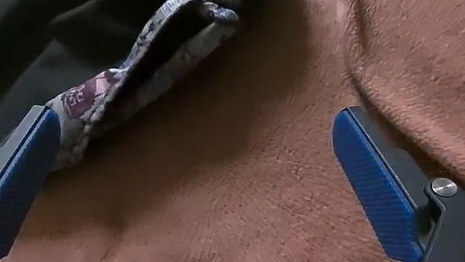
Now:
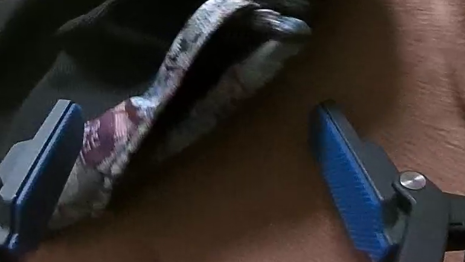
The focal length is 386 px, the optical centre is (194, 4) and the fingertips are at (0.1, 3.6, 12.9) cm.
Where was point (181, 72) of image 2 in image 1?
[148, 45]
